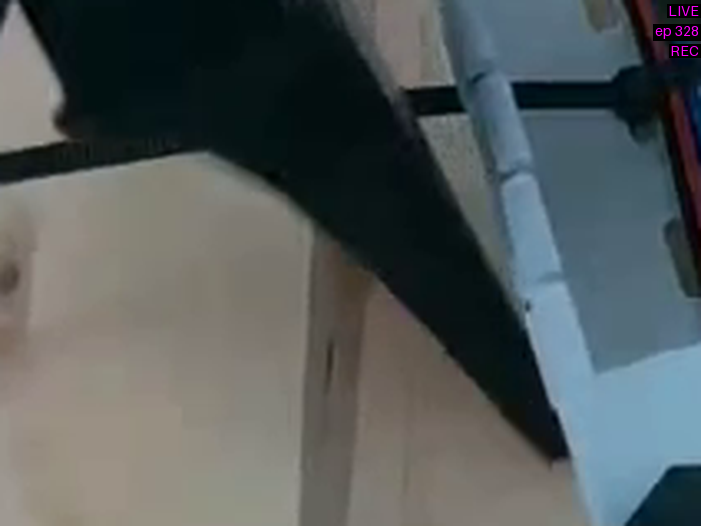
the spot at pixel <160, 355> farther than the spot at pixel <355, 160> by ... 0.05 meters
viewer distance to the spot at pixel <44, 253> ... 0.19 meters
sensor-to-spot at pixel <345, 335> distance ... 0.17 meters
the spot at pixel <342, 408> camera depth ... 0.17 meters
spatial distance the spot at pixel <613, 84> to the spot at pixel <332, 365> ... 0.07 meters
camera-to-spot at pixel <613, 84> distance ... 0.18 meters
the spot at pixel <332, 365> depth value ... 0.17 meters
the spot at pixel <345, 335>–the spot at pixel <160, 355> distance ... 0.03 meters
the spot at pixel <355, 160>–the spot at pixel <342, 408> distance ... 0.05 meters
